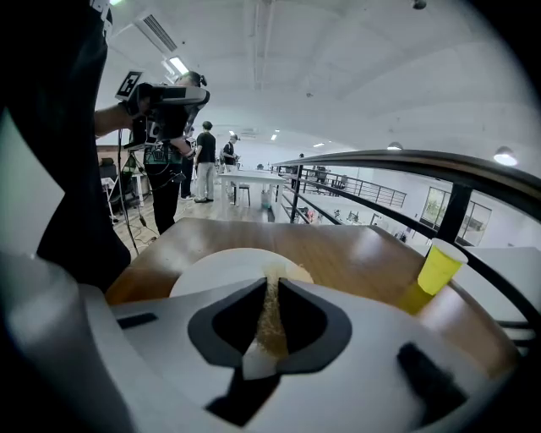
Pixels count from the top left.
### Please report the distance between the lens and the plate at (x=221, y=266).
Depth: 0.16 m.

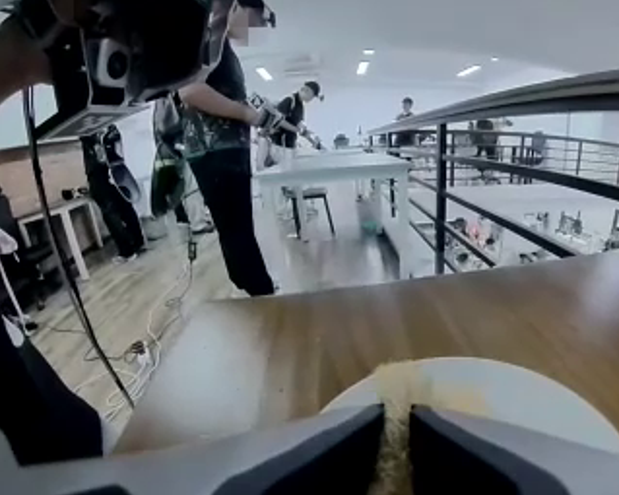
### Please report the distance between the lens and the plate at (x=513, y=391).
Depth: 0.12 m.

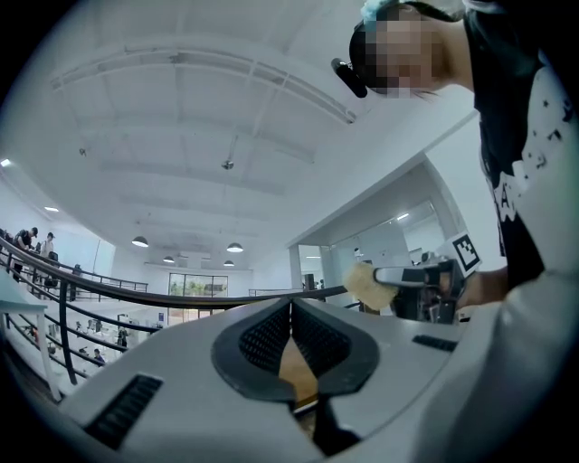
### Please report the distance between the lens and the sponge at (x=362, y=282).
Depth: 0.20 m.

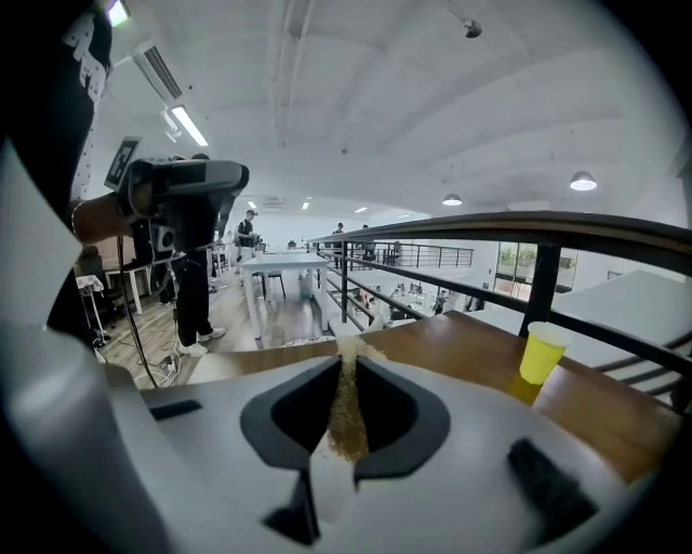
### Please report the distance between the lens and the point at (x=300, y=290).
Depth: 3.11 m.

